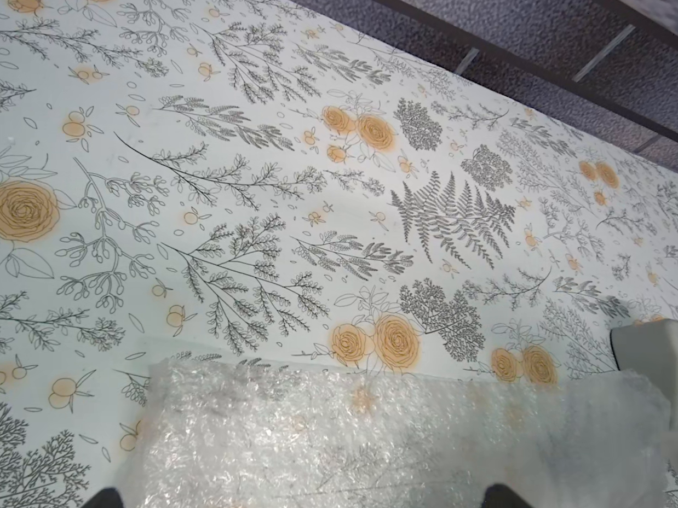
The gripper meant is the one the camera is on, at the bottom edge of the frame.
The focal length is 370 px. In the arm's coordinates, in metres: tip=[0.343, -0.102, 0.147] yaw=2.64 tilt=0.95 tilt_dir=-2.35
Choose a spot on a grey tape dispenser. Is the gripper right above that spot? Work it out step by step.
Grey tape dispenser: at (666, 358)
Where the gripper would land: (216, 487)
Gap right in the picture ≈ 0.382 m
Gap up in the picture ≈ 0.093 m
Picture right, in the arm's axes = (cos(yaw), sin(yaw)) = (cos(2.64), sin(2.64)) = (-0.877, 0.481)
Picture up, in the arm's axes = (-sin(yaw), cos(yaw)) = (-0.481, -0.877)
Move = gap right · picture right + gap up · picture up = 0.382 · (-0.877, 0.481) + 0.093 · (-0.481, -0.877) = (-0.380, 0.102) m
Target = tip + move = (0.343, -0.102) + (-0.380, 0.102) = (-0.037, 0.000) m
Length of the move = √((-0.380)² + 0.102²) = 0.393 m
Lined up (within 0.02 m)? 0.393 ≥ 0.02, so no
